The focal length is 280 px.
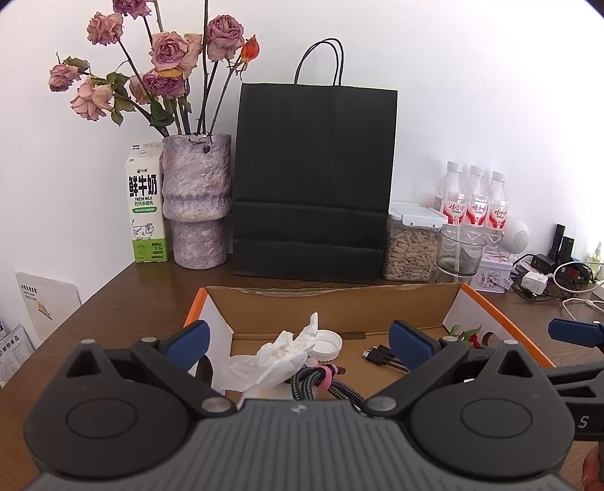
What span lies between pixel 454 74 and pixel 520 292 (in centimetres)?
47.5

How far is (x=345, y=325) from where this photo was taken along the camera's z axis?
33.2cm

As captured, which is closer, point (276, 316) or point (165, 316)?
point (276, 316)

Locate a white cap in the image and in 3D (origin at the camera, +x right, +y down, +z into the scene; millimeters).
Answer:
(326,344), at (29, 101, 299)

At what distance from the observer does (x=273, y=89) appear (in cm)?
39.4

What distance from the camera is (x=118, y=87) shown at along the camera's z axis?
1.136ft

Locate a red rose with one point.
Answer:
[472,339]

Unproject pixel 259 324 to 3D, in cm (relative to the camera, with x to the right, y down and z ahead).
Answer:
(-4.7, 8.3, 31.8)

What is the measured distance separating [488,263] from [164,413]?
54.5cm

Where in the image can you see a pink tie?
(324,383)

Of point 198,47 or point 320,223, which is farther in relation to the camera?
point 320,223

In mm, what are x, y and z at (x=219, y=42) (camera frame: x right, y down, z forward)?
(-110, -287, 295)

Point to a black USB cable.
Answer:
(381, 355)

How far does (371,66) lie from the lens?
44.9 cm

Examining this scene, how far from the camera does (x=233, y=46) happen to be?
0.306 meters

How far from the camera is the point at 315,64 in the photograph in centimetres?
44.9

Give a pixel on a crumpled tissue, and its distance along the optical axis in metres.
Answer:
(272, 358), 0.174 metres

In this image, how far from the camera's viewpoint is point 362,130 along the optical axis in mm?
398

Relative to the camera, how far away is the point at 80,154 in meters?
0.522

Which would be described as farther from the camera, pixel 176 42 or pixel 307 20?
pixel 307 20

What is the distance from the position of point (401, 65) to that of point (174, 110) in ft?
1.414

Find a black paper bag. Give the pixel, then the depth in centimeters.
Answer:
[313, 188], 43.7 centimeters

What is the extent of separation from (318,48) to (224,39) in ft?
0.725
